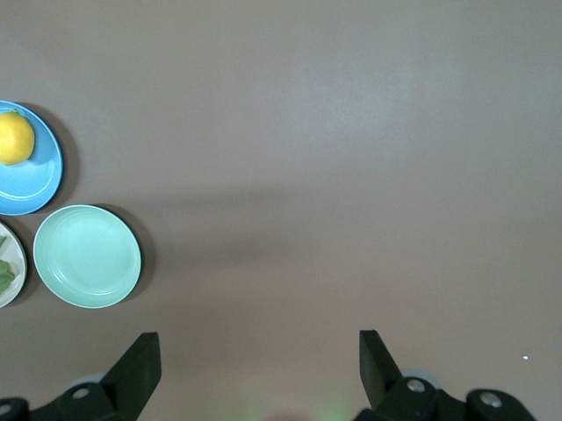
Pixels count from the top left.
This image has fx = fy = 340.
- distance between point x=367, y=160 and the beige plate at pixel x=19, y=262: 66.5 centimeters
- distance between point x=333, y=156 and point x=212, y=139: 21.2 centimeters
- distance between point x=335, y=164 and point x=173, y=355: 49.1 centimeters
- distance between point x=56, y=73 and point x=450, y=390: 94.0 centimeters
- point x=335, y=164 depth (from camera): 59.0 centimeters
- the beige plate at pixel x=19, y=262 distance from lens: 62.9 centimeters
